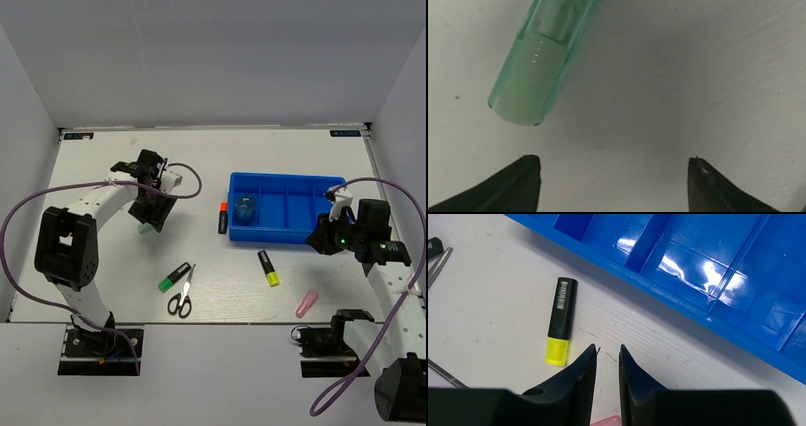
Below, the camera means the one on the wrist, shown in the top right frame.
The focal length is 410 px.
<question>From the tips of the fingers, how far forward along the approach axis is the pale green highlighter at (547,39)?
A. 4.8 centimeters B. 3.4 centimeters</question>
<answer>A.</answer>
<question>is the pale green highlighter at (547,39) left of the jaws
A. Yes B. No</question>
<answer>A.</answer>
